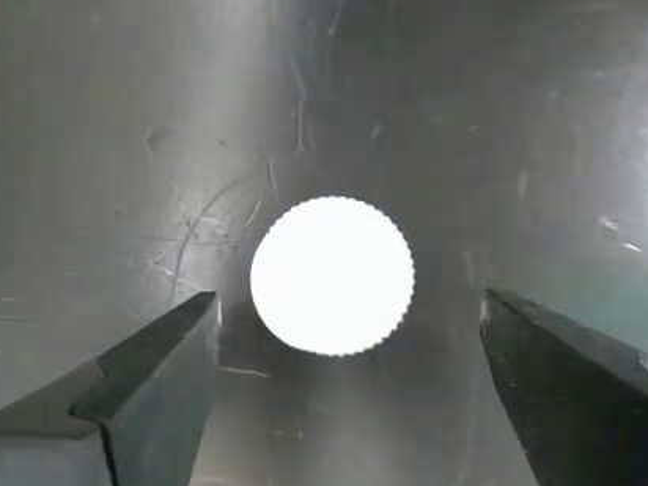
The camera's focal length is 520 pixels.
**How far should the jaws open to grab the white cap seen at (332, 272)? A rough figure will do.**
roughly 3 cm

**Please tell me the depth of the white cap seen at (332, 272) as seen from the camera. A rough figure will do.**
roughly 10 cm

